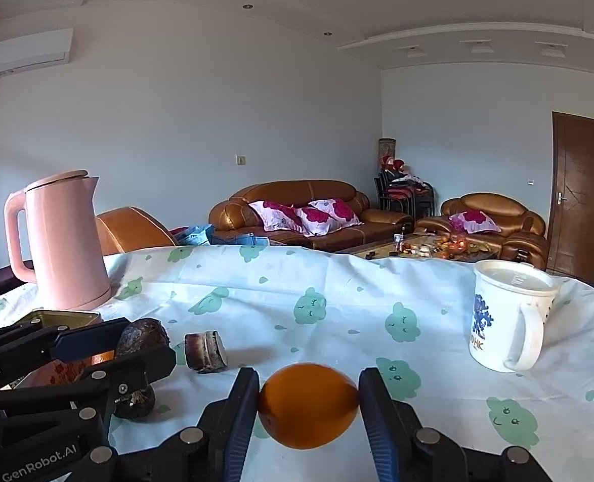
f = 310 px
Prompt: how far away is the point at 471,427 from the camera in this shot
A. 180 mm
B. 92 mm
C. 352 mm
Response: A.

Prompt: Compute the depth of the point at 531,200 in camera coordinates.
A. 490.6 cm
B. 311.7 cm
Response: B.

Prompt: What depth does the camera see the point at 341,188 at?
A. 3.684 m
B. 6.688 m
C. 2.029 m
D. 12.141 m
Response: A.

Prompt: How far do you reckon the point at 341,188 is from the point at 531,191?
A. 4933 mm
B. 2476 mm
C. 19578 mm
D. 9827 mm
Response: B.

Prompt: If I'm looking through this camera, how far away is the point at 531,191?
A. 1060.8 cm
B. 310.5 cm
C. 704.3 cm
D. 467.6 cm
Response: B.

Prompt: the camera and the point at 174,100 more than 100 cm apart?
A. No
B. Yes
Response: B.

